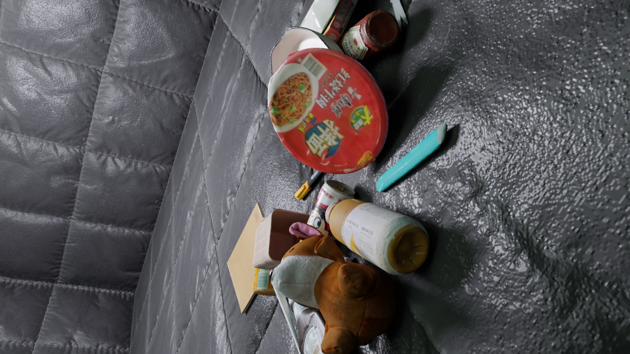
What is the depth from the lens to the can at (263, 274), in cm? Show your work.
Edges: (259, 224), (274, 295)
Physical size across the view ≈ 14.1 cm
Apparent size = sqrt((274 - 259)^2 + (295 - 224)^2) = 73 px
Focal length ≈ 450 px
Distance = focal length * physical size / apparent size = 450 * 14.1 / 73 = 86.9 cm
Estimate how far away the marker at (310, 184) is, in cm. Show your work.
Edges: (321, 171), (296, 199)
Physical size across the view ≈ 6.8 cm
Apparent size = sqrt((321 - 296)^2 + (199 - 171)^2) = 38 px
Distance = focal length * physical size / apparent size = 450 * 6.8 / 38 = 80.5 cm
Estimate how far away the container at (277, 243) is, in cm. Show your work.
Edges: (288, 210), (262, 268)
Physical size across the view ≈ 11.2 cm
Apparent size = sqrt((288 - 262)^2 + (268 - 210)^2) = 64 px
Distance = focal length * physical size / apparent size = 450 * 11.2 / 64 = 78.8 cm
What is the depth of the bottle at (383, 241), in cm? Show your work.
Edges: (329, 205), (423, 262)
Physical size across the view ≈ 14.0 cm
Apparent size = sqrt((423 - 329)^2 + (262 - 205)^2) = 110 px
Distance = focal length * physical size / apparent size = 450 * 14.0 / 110 = 57.3 cm
